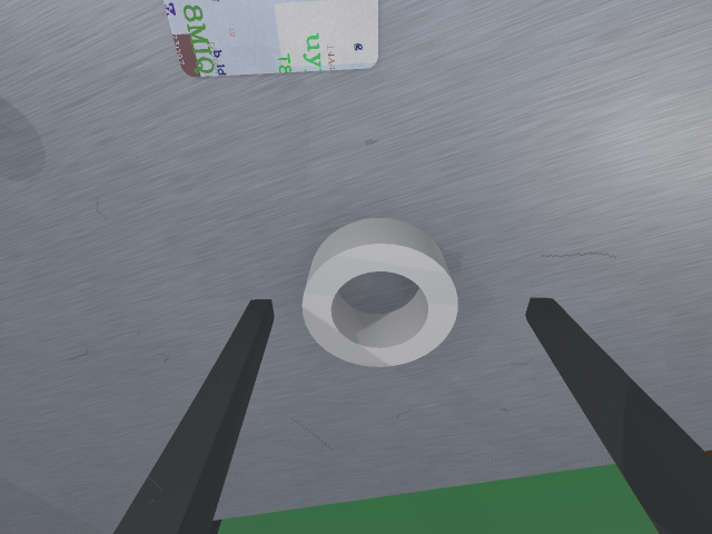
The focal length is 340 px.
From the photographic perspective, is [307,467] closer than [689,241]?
No

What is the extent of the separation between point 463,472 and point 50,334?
21.7cm

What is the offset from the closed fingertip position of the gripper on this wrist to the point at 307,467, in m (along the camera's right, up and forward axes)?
(-0.041, -0.103, 0.091)

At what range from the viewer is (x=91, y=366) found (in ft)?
0.520

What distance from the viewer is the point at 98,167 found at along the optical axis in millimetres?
110

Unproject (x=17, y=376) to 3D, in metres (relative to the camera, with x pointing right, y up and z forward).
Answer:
(-0.161, -0.052, 0.163)

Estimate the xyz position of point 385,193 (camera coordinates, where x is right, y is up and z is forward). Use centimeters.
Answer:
(1.0, 2.4, 11.2)

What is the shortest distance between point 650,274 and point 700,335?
0.143 feet

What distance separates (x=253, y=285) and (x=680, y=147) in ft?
0.478

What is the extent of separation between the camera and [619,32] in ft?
0.290

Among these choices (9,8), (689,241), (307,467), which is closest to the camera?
(9,8)

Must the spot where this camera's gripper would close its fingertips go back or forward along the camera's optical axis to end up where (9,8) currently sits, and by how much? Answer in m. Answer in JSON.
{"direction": "back", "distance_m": 0.018}

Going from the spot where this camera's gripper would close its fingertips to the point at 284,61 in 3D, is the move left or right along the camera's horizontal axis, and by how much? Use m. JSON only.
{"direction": "left", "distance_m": 0.033}

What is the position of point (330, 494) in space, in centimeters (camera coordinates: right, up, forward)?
(-1.5, -14.1, 21.3)

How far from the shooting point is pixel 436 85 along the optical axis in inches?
3.77

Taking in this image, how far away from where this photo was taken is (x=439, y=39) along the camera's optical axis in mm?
90

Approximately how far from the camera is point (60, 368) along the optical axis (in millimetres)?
160

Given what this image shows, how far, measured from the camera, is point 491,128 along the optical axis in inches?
3.98

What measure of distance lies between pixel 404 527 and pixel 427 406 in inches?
100.51

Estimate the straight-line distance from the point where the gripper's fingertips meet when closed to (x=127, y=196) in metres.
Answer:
0.097

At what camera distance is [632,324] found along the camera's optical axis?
138 mm

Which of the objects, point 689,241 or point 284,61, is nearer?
point 284,61

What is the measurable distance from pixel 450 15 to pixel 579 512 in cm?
274.5

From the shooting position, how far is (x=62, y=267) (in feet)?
0.428

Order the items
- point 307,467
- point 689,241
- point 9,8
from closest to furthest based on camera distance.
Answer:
point 9,8, point 689,241, point 307,467

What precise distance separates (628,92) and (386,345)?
4.07 inches

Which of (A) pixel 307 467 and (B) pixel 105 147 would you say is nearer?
(B) pixel 105 147
